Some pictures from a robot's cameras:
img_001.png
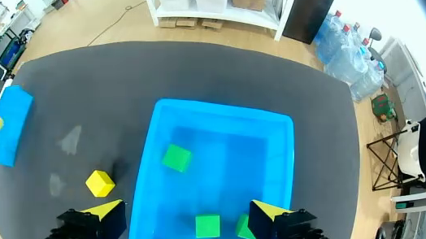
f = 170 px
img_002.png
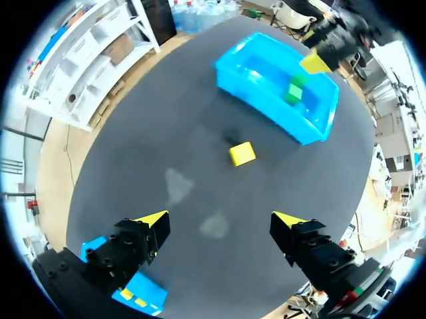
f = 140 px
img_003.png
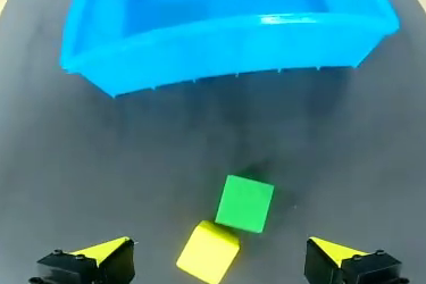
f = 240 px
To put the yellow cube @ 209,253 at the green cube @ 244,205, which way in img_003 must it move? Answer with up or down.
up

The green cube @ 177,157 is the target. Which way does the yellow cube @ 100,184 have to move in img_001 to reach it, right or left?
right

